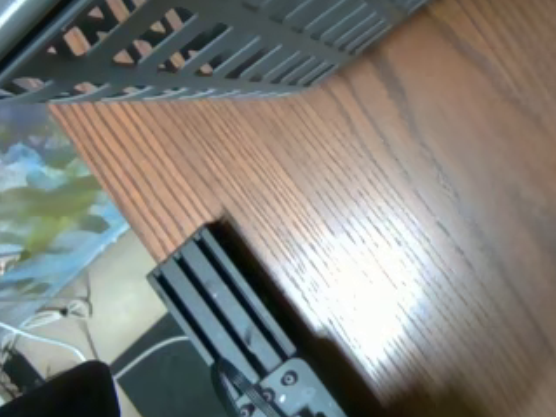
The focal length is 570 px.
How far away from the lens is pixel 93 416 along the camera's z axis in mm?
96

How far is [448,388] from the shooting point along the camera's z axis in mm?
346

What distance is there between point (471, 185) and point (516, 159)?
0.03 meters

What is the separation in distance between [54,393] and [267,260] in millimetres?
302

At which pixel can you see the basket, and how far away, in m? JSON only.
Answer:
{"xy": [258, 2], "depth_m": 0.178}

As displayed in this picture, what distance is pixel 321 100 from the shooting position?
0.36 metres

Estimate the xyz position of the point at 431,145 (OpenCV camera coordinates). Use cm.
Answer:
(9.5, -3.9, 33.9)

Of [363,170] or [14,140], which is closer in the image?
[363,170]

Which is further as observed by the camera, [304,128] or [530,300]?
[304,128]

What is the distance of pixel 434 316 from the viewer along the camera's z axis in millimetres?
346

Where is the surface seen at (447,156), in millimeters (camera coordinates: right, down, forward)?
(104, -32, 336)

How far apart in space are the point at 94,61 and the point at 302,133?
22.2cm

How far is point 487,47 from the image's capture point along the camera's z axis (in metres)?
0.32

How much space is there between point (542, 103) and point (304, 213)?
165 millimetres

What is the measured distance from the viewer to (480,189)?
1.082ft

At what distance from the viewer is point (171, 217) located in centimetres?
41.5

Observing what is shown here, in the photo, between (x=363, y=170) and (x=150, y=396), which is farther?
(x=150, y=396)

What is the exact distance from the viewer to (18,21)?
107mm
